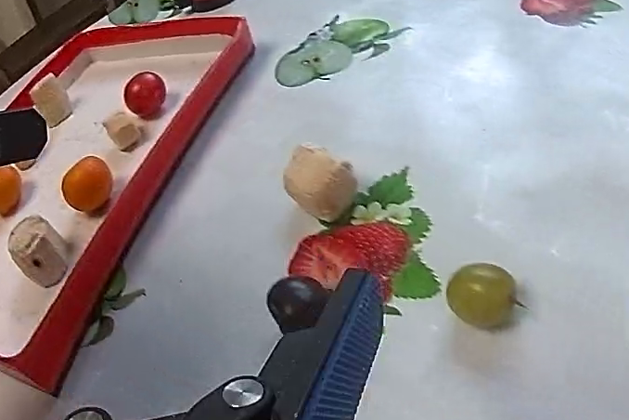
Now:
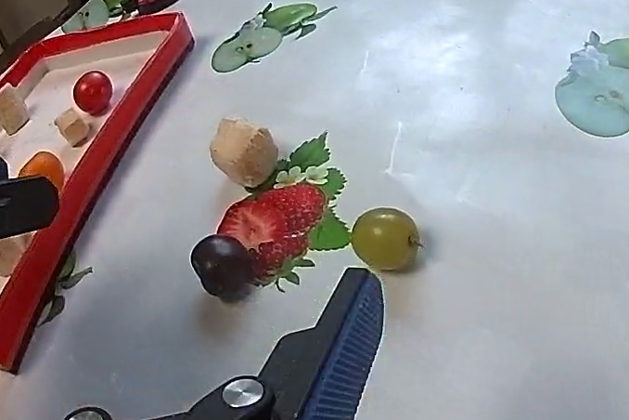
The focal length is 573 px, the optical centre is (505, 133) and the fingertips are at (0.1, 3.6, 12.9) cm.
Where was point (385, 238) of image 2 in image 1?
[485, 296]
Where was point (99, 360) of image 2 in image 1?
[154, 393]
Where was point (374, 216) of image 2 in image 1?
[472, 272]
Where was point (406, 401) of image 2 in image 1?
out of view
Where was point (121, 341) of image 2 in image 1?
[176, 372]
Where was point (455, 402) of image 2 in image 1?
out of view
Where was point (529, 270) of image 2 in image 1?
[626, 334]
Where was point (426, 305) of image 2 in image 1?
[522, 364]
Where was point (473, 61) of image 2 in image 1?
[560, 103]
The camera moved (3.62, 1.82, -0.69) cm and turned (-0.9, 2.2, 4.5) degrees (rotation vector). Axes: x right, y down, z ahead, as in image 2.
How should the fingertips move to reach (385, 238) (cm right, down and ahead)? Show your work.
Match in image 1: (485, 296)
Lens distortion: small
Corrected for the turn = (485, 296) rotated by (0.9, -2.2, -4.5) degrees = (476, 289)
Disparity in x = 476 - 385 = 91 px
Pixels from centre = 476 - 505 = -29 px
Depth = (focal length · move right - pixels from centre · move ahead) / disparity = (573 · 3.62 - (-29) · (-0.69)) / 91 = (2074.26 - 20.01) / 91 = 2054.25 / 91 = 22.6 cm
Right of the camera ≈ -4.9 cm
Down from the camera ≈ 4.2 cm
From the fingertips = (right, down, depth) - fingertips = (-4.9, 4.2, 22.6) - (0.1, 3.6, 12.9) = (-5.0, 0.6, 9.7) cm
Between the fingers? no
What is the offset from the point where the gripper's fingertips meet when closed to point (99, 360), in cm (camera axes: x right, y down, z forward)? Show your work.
Match in image 1: (154, 393)
Lens distortion: too large to triangulate
Estimated depth ≈ 20.0 cm
Right of the camera ≈ -18.8 cm
Down from the camera ≈ 10.5 cm
From the fingertips = (right, down, depth) - fingertips = (-18.8, 10.5, 20.0) - (0.1, 3.6, 12.9) = (-18.9, 6.9, 7.1) cm
Between the fingers? no
